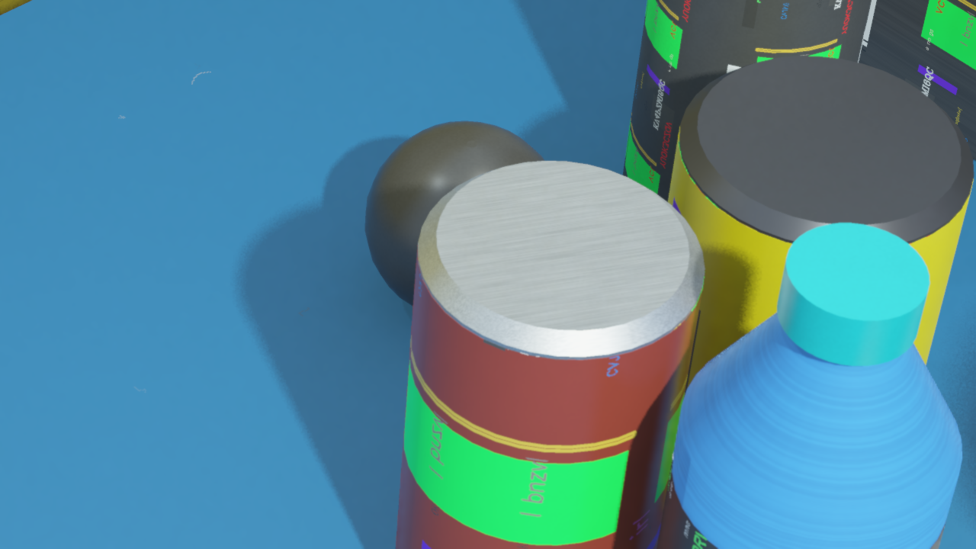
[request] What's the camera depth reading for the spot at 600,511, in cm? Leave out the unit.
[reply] 61.5
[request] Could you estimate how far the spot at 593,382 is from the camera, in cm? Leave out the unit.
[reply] 58.3
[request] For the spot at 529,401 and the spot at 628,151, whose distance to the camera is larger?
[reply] spot at 628,151
